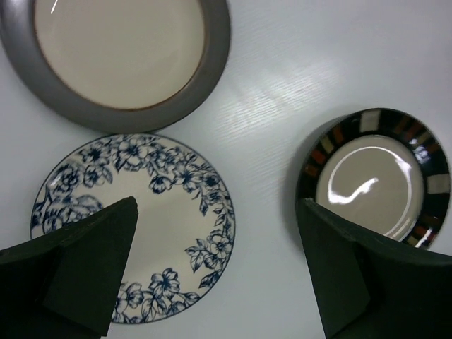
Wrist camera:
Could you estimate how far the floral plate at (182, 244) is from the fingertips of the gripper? 20.0cm
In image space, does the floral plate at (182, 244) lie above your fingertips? no
